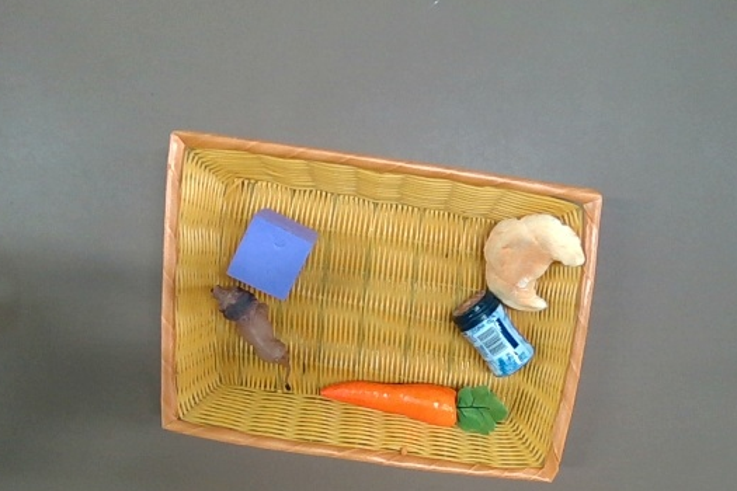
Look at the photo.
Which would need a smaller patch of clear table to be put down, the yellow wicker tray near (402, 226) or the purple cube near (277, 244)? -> The purple cube.
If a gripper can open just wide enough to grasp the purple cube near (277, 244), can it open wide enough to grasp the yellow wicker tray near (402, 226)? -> No.
